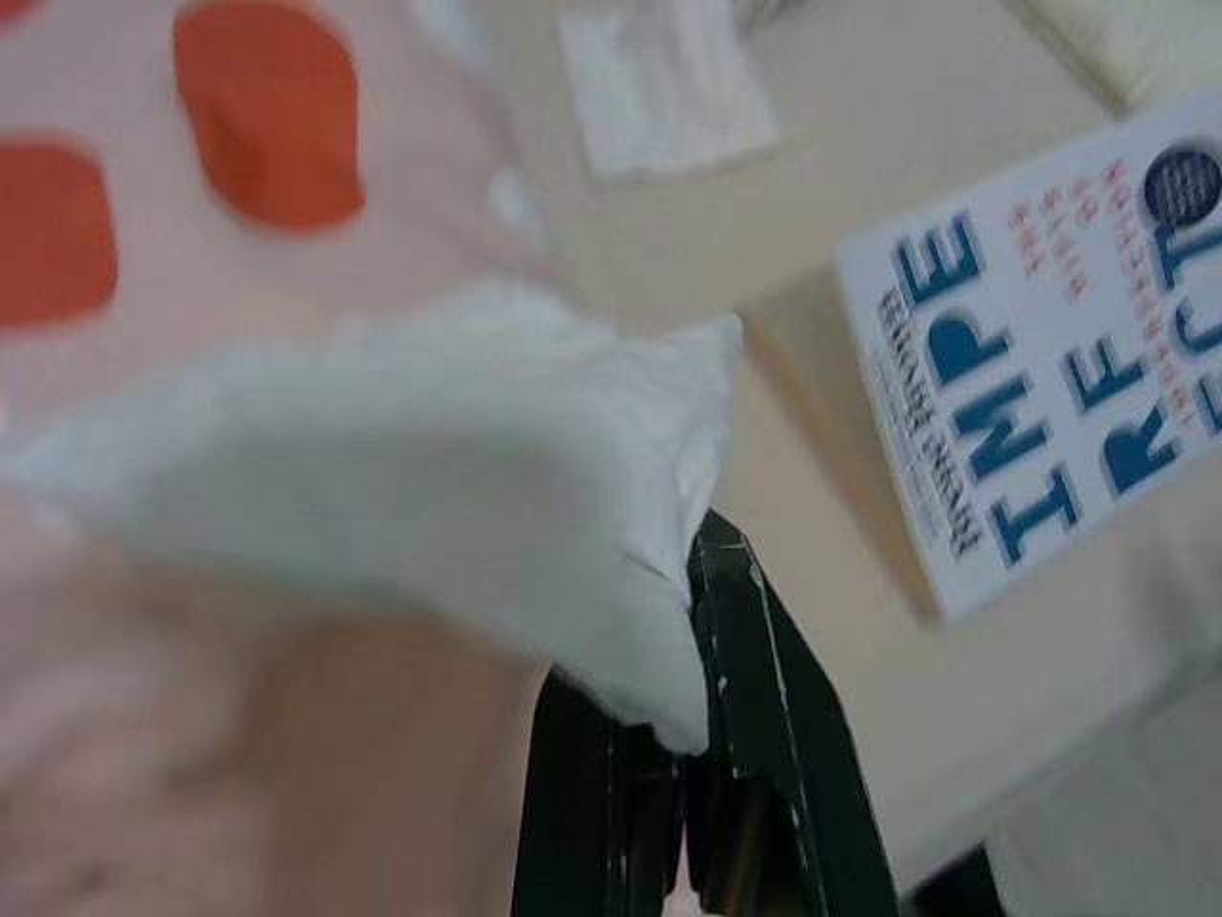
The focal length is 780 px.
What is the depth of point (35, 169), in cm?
16.1
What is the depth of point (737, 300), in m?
0.322
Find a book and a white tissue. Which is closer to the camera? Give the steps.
Book: pixel (1028, 323), depth ≈ 30.3 cm
White tissue: pixel (669, 90), depth ≈ 34.6 cm
Comparison: 30.3 < 34.6
Answer: book
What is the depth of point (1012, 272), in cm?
30.1
